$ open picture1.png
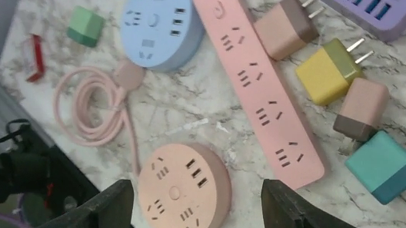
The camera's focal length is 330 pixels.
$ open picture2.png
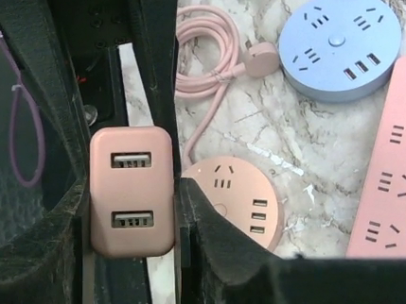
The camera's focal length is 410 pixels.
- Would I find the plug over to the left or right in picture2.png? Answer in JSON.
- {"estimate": "left"}
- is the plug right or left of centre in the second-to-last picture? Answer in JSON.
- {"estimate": "right"}
